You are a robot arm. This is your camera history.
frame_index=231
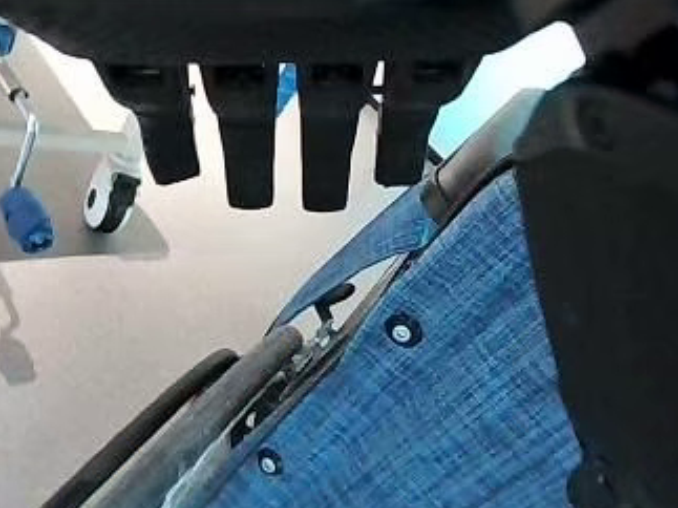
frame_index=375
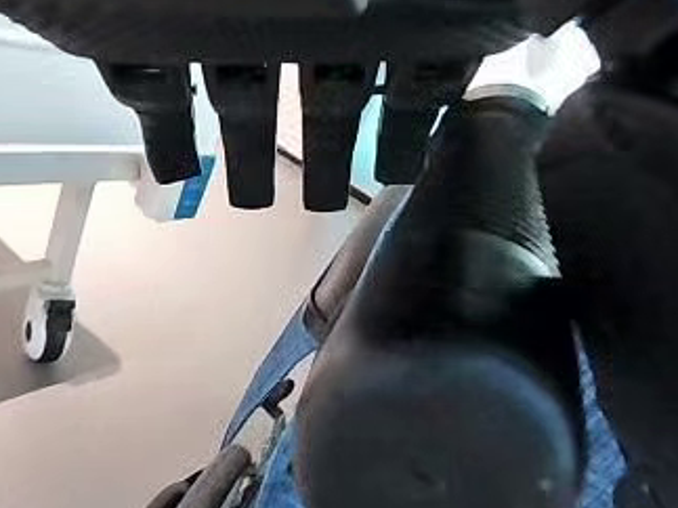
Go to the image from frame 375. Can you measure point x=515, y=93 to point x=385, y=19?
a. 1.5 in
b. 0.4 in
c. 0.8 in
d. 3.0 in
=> d. 3.0 in
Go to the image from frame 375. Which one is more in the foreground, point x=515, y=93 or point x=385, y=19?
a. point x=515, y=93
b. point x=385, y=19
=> b. point x=385, y=19
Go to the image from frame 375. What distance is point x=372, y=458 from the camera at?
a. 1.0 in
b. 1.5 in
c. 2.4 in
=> c. 2.4 in
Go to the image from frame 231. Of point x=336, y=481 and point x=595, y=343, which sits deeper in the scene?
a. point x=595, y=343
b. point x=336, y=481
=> b. point x=336, y=481
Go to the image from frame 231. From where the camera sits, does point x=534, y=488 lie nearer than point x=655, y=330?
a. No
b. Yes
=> a. No
